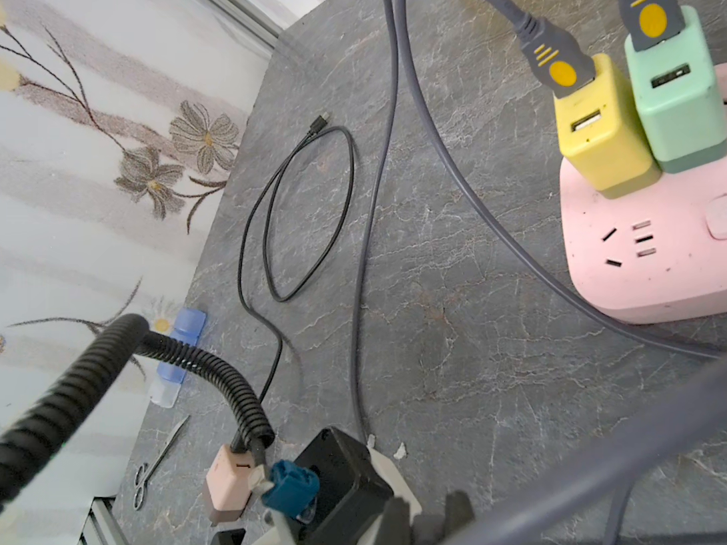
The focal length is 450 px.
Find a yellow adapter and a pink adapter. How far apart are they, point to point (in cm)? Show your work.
Yellow adapter: at (595, 114), depth: about 17.9 cm
Pink adapter: at (720, 239), depth: about 17.3 cm
Offset in the image plane: about 6.5 cm
Depth offset = 17.9 - 17.3 = 0.6 cm
Total distance = sqrt(offset in the image plane^2 + depth offset^2) = sqrt(6.5^2 + 0.6^2) = 6.5 cm
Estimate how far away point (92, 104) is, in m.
0.638
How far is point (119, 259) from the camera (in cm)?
66.1
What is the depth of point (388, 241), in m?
0.368
